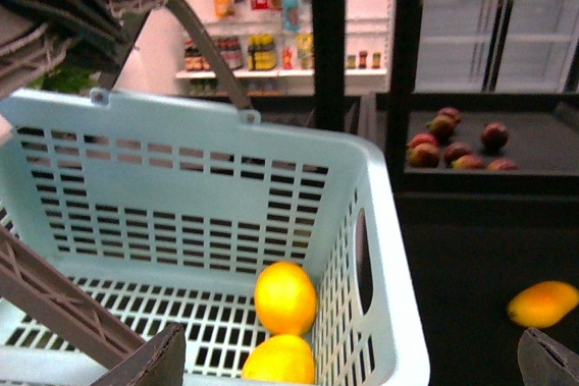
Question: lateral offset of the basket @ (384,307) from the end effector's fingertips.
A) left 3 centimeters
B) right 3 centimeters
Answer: B

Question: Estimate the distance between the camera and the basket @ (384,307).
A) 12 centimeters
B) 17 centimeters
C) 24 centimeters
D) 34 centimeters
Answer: C

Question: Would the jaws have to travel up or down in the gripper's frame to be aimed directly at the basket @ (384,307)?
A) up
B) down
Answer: B

